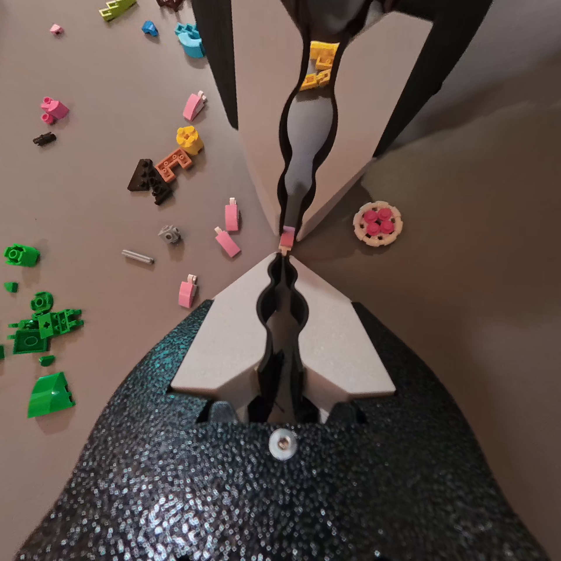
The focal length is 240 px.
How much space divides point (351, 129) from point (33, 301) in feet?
0.78

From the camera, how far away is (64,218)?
18.2 cm

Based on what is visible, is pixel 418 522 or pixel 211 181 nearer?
pixel 418 522

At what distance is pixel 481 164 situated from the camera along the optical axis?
147 millimetres

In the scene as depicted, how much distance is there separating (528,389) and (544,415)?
0.01 meters

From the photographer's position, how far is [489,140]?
148 millimetres

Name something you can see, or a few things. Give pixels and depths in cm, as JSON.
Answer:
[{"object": "grey axle", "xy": [138, 256], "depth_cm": 16.5}, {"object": "brown wedge", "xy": [148, 179], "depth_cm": 17.2}, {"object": "yellow round brick", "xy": [189, 140], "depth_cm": 16.5}, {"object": "grey brick", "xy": [169, 234], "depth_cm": 15.8}, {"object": "small pink curved brick", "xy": [287, 237], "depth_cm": 15.0}, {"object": "orange plate", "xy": [174, 164], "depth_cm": 17.1}]

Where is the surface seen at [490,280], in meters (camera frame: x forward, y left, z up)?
(0.137, -0.122, 0.000)

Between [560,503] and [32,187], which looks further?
[32,187]

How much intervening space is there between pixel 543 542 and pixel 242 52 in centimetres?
25.8

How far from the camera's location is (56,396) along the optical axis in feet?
0.51

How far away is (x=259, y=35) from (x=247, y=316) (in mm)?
97

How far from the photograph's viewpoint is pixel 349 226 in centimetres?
15.3

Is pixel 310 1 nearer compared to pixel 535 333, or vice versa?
pixel 310 1

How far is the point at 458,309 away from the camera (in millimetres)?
137

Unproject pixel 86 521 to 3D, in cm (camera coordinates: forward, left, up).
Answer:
(4.0, 3.3, -4.1)

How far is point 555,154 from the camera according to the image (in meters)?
0.14

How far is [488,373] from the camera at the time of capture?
13.1cm
